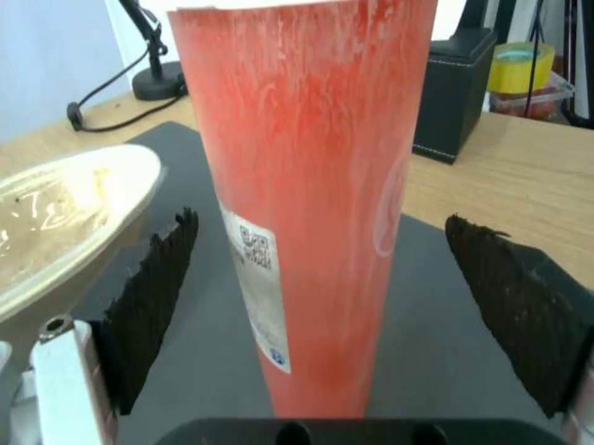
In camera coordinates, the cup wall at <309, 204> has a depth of 3.1 in.
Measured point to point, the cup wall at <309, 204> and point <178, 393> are 6.7 in apart.
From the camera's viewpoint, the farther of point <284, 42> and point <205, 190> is point <205, 190>.
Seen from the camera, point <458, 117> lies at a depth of 13.3 in.
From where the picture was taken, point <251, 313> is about 4.8 in away.
